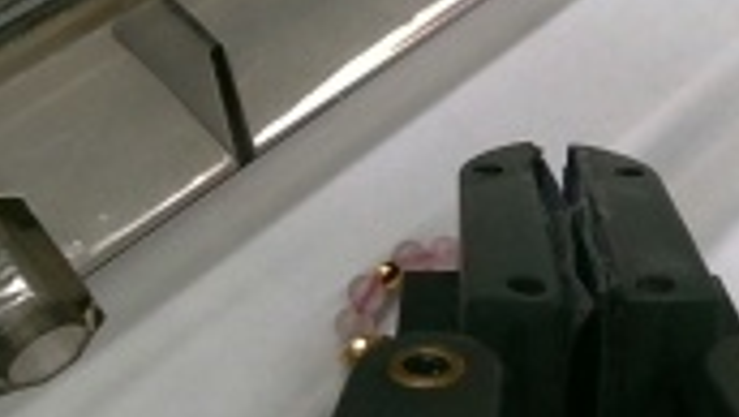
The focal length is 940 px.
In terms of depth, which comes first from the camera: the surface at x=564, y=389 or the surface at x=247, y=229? the surface at x=564, y=389
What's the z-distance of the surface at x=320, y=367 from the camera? 0.115 m
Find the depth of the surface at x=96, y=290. 0.123 m
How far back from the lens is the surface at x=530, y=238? 0.087 m
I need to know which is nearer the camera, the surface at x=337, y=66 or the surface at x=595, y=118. the surface at x=337, y=66
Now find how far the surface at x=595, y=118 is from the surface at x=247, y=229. 0.051 m
